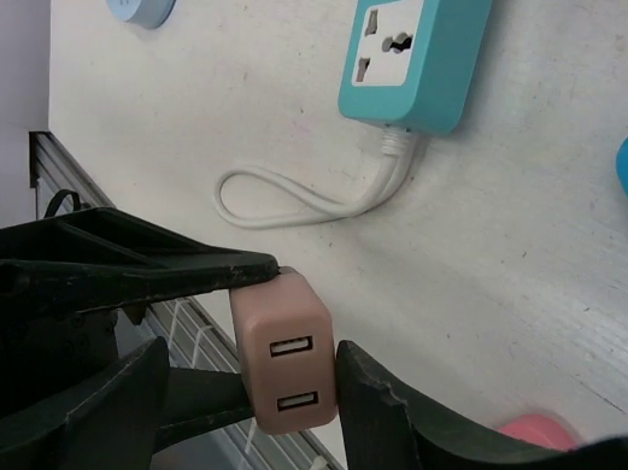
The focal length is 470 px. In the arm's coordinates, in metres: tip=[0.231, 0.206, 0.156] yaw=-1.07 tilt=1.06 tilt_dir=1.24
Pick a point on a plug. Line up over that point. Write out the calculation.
Plug: at (286, 351)
Where the gripper would land: (474, 297)
Gap right in the picture ≈ 0.016 m, ignoring height (the point only appears left of the landing spot because of the viewpoint)
Gap up in the picture ≈ 0.003 m
Picture right, in the arm's axes = (cos(yaw), sin(yaw)) = (cos(-1.07), sin(-1.07)) = (0.480, -0.877)
Picture up, in the arm's axes = (-sin(yaw), cos(yaw)) = (0.877, 0.480)
Move = gap right * picture right + gap up * picture up = 0.016 * (0.480, -0.877) + 0.003 * (0.877, 0.480) = (0.010, -0.013) m
Goal = tip + move = (0.231, 0.206) + (0.010, -0.013) = (0.241, 0.193) m
Distance to move = sqrt(0.010^2 + (-0.013)^2) = 0.016 m
Lined up before moving (within 0.02 m)? 0.016 < 0.02, so yes
